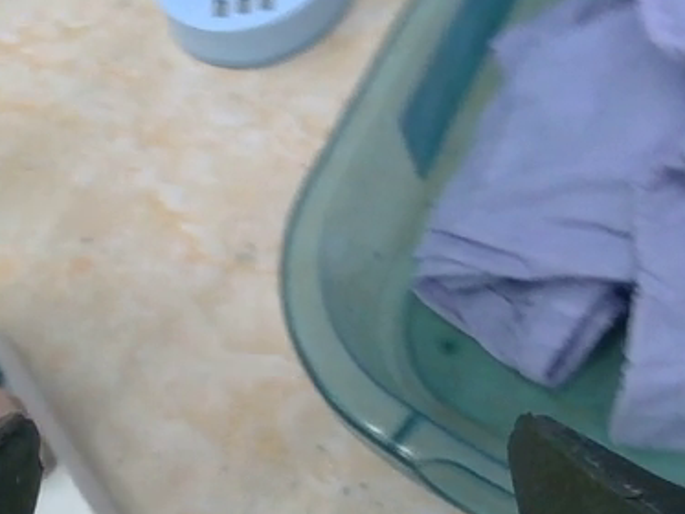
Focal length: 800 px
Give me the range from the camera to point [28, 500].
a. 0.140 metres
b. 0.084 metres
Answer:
a
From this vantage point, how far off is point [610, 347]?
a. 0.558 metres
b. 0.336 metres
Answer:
b
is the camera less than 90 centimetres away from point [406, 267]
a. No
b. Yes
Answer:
b
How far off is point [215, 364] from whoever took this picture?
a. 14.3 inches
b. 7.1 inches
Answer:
a
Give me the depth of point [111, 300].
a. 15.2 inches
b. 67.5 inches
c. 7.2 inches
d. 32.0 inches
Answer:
a
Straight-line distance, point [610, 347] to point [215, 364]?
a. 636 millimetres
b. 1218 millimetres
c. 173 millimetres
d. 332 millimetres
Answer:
c
